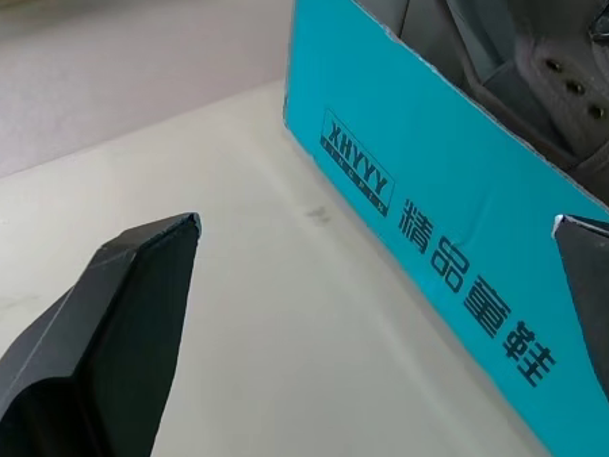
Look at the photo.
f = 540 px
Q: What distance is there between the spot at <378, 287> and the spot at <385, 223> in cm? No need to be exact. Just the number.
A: 3
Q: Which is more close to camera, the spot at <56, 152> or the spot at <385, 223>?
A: spot at <385, 223>
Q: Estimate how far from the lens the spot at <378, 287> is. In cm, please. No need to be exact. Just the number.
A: 21
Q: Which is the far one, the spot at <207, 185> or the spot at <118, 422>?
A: spot at <207, 185>
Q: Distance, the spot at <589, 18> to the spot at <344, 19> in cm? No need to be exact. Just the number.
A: 9
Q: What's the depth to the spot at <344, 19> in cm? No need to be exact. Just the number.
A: 19
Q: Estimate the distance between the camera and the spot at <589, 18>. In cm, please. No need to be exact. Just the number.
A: 19
